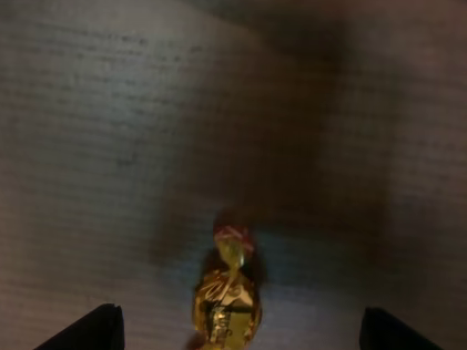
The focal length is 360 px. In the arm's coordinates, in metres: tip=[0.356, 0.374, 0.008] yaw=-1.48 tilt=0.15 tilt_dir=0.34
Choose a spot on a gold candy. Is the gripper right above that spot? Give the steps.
Gold candy: at (224, 304)
Going straight down, the gripper lands at: (248, 293)
Offset right in the image ~ -0.006 m
Offset up in the image ~ -0.003 m
Image right, in the arm's axes = (cos(yaw), sin(yaw)) = (cos(-1.48), sin(-1.48)) = (0.091, -0.996)
Image up, in the arm's axes = (-sin(yaw), cos(yaw)) = (0.996, 0.091)
Move = offset right * image right + offset up * image up = -0.006 * (0.091, -0.996) + (-0.003) * (0.996, 0.091) = (-0.004, 0.006) m
Goal = tip + move = (0.356, 0.374) + (-0.004, 0.006) = (0.352, 0.380) m
Length of the move = sqrt((-0.004)**2 + 0.006**2) = 0.007 m
Lined up (within 0.02 m)? 0.007 < 0.02, so yes
